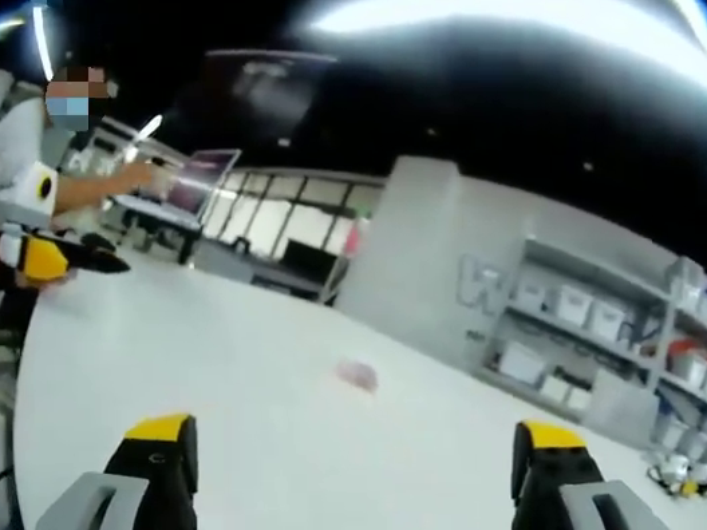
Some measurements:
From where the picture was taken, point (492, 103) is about 2.067 m away.
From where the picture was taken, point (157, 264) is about 0.618 m away.
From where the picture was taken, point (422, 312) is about 2.795 m away.
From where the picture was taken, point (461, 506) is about 0.178 m away.
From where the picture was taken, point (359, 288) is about 3.104 m away.
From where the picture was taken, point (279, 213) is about 4.862 m away.
